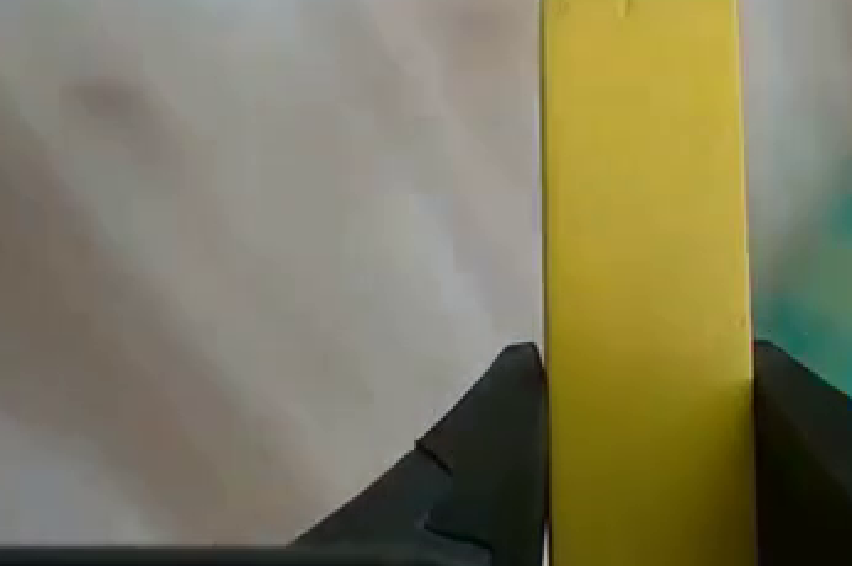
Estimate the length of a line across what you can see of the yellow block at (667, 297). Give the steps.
True span ~ 2.4 cm
Endpoints: (545, 301), (747, 296)
Span in pixels = sqrt((747 - 545)**2 + (301 - 296)**2) = 202 px
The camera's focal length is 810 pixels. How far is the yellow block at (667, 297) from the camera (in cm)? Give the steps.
Distance from the camera = focal length * true span / span in pixels = 810 * 2.4 / 202 = 9.6 cm
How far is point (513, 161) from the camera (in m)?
0.230
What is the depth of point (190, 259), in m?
0.198
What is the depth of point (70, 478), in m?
0.199
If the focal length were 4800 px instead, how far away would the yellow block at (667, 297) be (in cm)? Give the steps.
Distance from the camera = focal length * true span / span in pixels = 4800 * 2.4 / 202 = 57.0 cm
